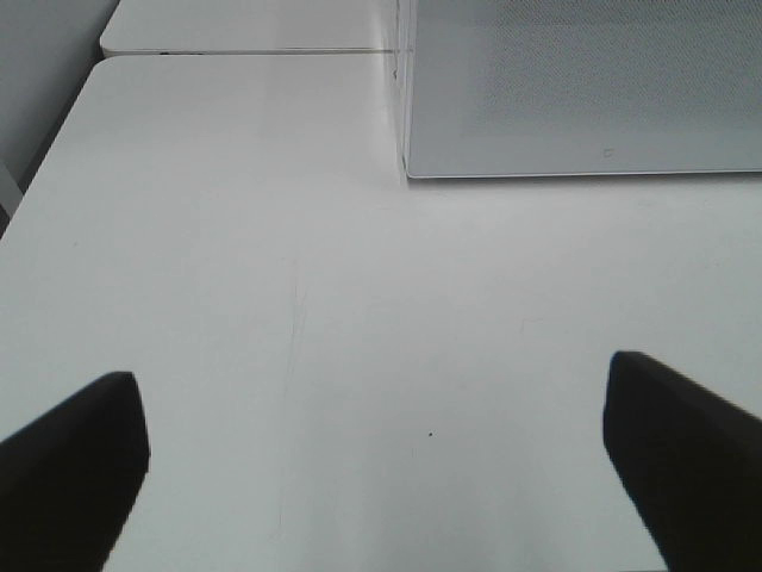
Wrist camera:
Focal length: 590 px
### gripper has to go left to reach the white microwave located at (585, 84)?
No.

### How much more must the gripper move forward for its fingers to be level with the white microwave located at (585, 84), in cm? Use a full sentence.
The forward offset of the white microwave located at (585, 84) from the gripper's fingertips along the tool axis is 37.6 centimeters.

